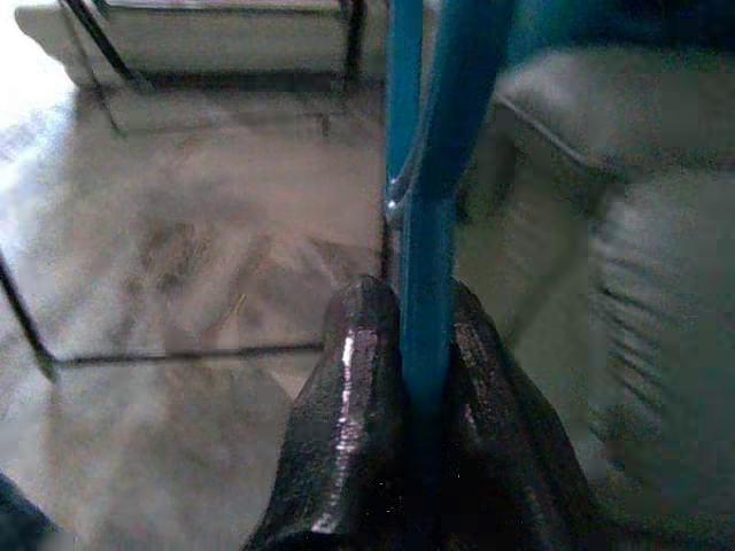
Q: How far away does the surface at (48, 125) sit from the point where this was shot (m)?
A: 1.069
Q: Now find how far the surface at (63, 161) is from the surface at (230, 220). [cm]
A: 40.0
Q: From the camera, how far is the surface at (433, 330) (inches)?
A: 2.5
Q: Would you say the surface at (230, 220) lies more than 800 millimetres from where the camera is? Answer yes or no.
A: yes
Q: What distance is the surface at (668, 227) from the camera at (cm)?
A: 32.5
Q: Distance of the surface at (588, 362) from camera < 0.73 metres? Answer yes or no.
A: yes
